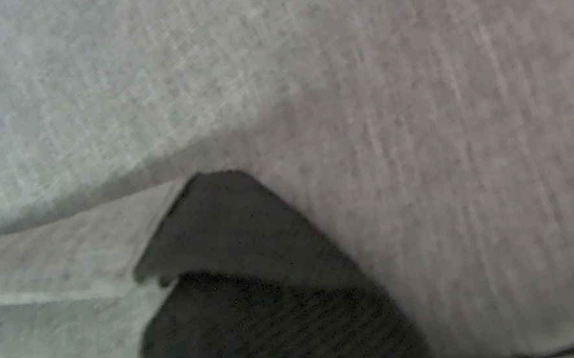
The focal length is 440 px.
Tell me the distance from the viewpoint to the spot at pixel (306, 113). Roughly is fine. 9 cm
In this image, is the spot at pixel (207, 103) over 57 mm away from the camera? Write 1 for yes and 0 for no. 1
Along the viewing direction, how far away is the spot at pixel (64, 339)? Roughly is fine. 15 cm
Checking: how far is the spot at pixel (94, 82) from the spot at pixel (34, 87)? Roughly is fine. 3 cm
